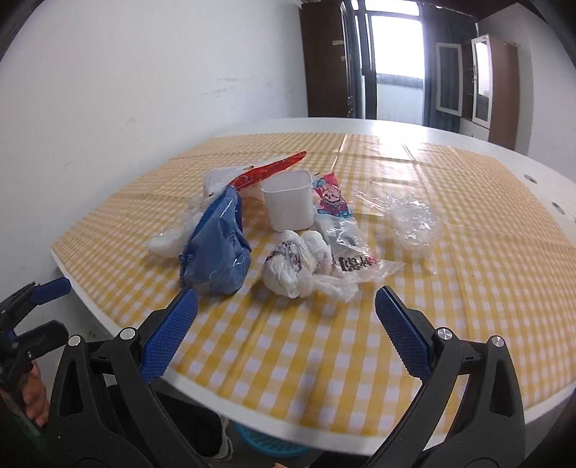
Q: Estimate the camera's range to the point at (347, 143).
A: about 603 millimetres
Q: Tell me how far into the scene the point at (325, 386) sits, measured from the camera.
A: about 128 millimetres
Q: I want to know how far the point at (214, 103) is from the camera.
A: about 920 millimetres
Q: Need depth of the point at (431, 111) from the camera.
A: about 2333 millimetres
Q: How far back from the lens is the point at (241, 325)?
A: about 178 millimetres
Q: Figure out whether the point at (352, 83) or the point at (229, 394) is nearer the camera.
A: the point at (229, 394)
Q: In the actual world, the point at (325, 386) is how far from the point at (214, 103)?
A: about 1140 millimetres
